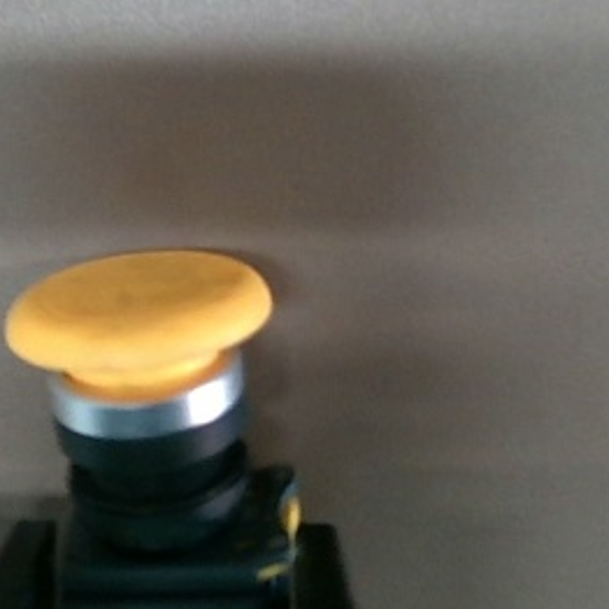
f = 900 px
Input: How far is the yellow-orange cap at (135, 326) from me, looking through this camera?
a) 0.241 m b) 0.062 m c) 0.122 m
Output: c
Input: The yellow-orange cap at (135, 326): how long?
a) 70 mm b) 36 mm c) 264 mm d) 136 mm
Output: b
